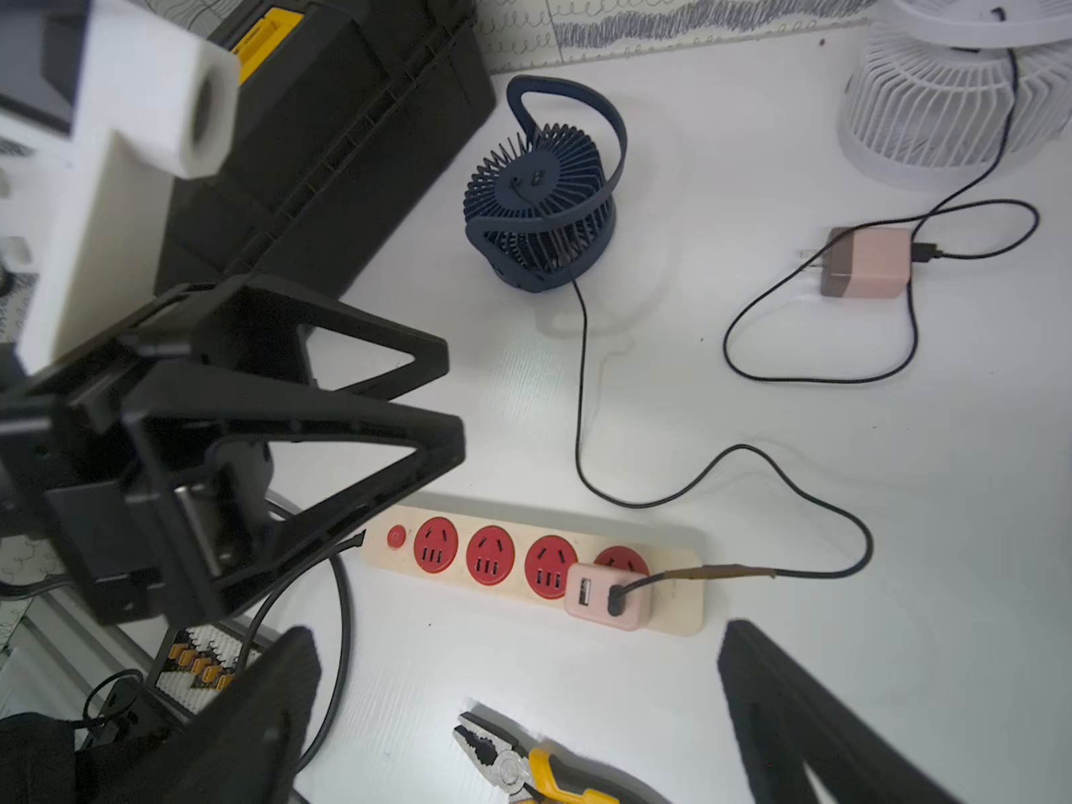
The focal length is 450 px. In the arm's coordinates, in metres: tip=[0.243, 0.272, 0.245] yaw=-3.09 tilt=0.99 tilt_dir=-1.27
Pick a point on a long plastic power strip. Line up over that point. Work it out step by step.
Long plastic power strip: pixel (496, 557)
Where the gripper would land: (643, 650)
Offset right in the image ≈ -0.091 m
Offset up in the image ≈ 0.054 m
Image right, in the arm's axes = (cos(yaw), sin(yaw)) = (cos(-3.09), sin(-3.09)) = (-0.999, -0.052)
Image up, in the arm's axes = (-sin(yaw), cos(yaw)) = (0.052, -0.999)
Move = offset right × image right + offset up × image up = -0.091 × (-0.999, -0.052) + 0.054 × (0.052, -0.999) = (0.094, -0.049) m
Goal = tip + move = (0.243, 0.272) + (0.094, -0.049) = (0.337, 0.223) m
Length of the move = √(0.094² + (-0.049)²) = 0.106 m
Lined up before the move (within 0.02 m)? 0.106 ≥ 0.02, so no
